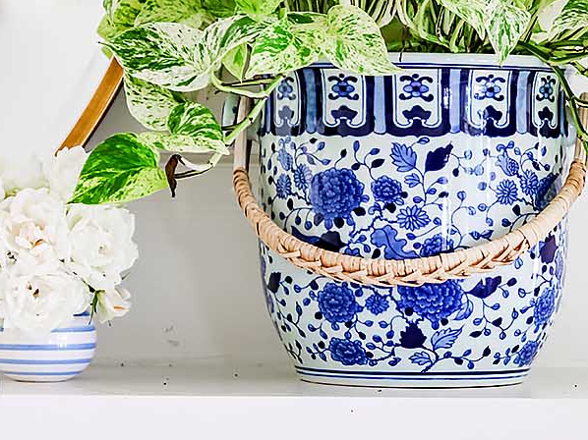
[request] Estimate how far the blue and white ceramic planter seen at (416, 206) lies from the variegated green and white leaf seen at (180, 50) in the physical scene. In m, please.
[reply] 0.191 m
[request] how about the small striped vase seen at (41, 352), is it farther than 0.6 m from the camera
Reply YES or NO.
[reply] YES
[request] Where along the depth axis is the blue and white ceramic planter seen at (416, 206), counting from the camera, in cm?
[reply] 127.1 cm
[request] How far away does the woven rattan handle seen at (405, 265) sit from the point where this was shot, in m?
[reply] 1.258 m
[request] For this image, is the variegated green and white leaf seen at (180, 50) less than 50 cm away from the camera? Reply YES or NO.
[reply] NO
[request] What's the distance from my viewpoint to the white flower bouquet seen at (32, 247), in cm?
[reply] 131.2 cm
